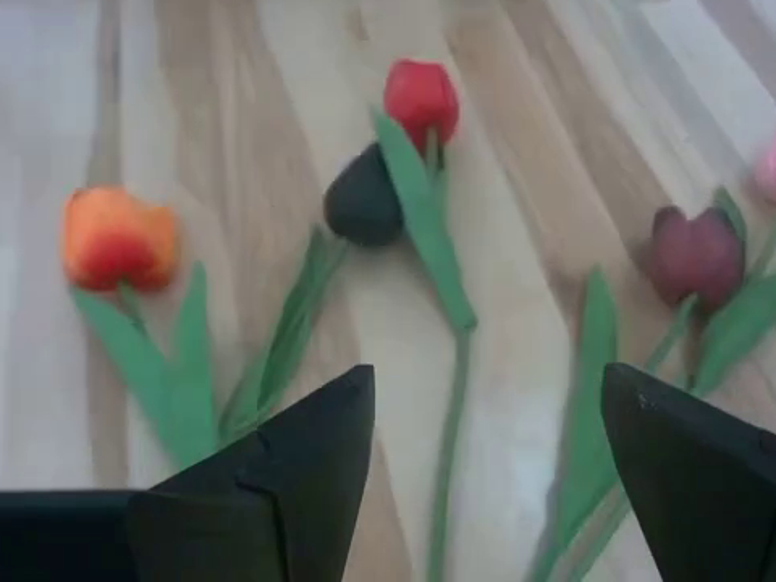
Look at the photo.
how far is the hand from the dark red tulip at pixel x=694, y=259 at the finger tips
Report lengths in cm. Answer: ~14.3 cm
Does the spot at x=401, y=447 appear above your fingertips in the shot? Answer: no
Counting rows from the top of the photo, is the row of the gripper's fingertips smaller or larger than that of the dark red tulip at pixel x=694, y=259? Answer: larger
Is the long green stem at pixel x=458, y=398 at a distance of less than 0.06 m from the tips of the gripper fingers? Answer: no
